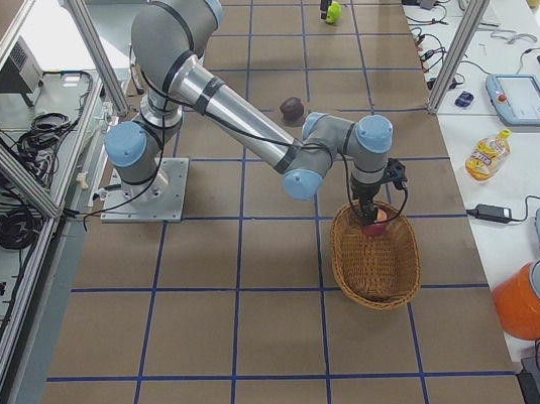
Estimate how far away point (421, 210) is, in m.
1.188
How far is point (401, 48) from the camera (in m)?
1.611
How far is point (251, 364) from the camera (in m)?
0.960
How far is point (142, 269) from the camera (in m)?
1.094
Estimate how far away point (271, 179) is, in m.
1.257
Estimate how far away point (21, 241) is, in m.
1.869
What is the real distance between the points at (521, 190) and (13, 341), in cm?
216.6
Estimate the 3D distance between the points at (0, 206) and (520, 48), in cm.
270.6
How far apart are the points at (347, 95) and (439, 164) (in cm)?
45.4
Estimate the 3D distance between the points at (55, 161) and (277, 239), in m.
1.674
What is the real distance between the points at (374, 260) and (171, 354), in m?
0.621
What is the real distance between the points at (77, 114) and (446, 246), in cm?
227.4
